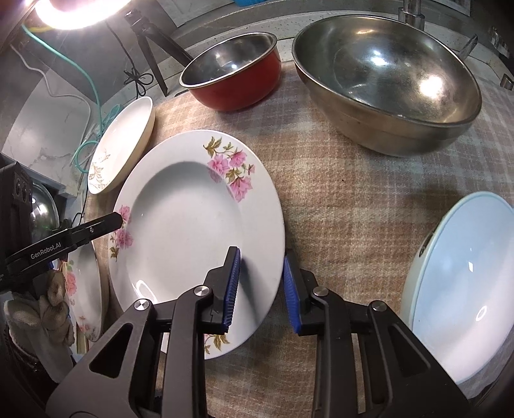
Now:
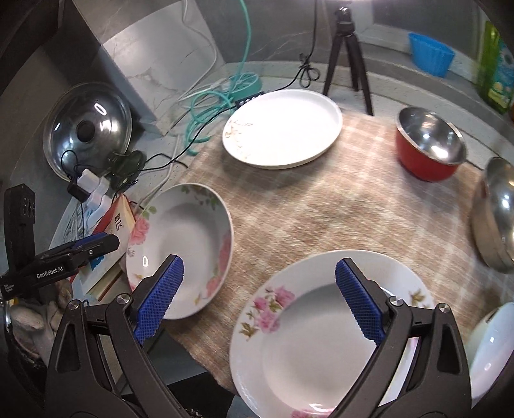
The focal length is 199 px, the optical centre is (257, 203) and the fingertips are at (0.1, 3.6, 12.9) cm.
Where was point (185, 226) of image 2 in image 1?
[91, 266]
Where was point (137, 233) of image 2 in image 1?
[70, 285]
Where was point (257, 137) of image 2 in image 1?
[112, 164]
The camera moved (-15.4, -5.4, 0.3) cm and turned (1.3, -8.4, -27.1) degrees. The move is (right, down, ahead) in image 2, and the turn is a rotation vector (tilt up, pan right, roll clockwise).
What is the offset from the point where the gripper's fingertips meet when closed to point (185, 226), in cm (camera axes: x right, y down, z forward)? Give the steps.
Same point in image 1: (91, 266)
Lens distortion: too large to triangulate
Estimated depth ≈ 26.1 cm
Right of the camera ≈ -10.0 cm
Down from the camera ≈ 3.2 cm
From the fingertips = (right, down, depth) − fingertips = (-10.0, 3.2, 26.1) − (0.1, 3.6, 12.9) = (-10.1, -0.4, 13.2) cm
Between the fingers? no
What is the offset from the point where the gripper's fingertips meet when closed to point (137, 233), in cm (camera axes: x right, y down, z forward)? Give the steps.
Same point in image 1: (70, 285)
Lens distortion: too large to triangulate
Estimated depth ≈ 25.4 cm
Right of the camera ≈ -17.9 cm
Down from the camera ≈ 4.5 cm
From the fingertips = (right, down, depth) − fingertips = (-17.9, 4.5, 25.4) − (0.1, 3.6, 12.9) = (-18.0, 0.9, 12.5) cm
Between the fingers? no
